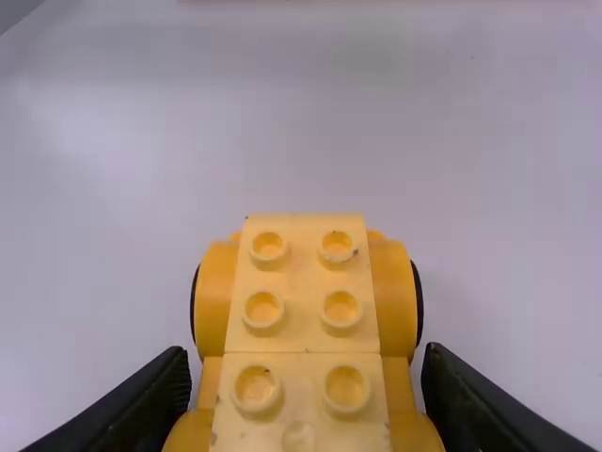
What's the depth of the point at (413,171) in this frame?
=> About 162mm from the camera.
Report the depth value at the point at (580,365).
=> That's 107mm.
depth check: the point at (146,179) vs the point at (478,428), which is farther
=> It's the point at (146,179).
Distance of the point at (200,217) from the lens?
=> 150mm.
50mm: is the point at (275,295) farther than that from the camera? (yes/no)
=> Yes.
Next, the distance between the point at (413,171) and the point at (146,179).
=> roughly 119mm
How long would a straight line from the point at (478,428) to the point at (200,217) be?
=> I get 119mm.
How far away from the viewer does the point at (374,123) sit?
=> Approximately 185mm.
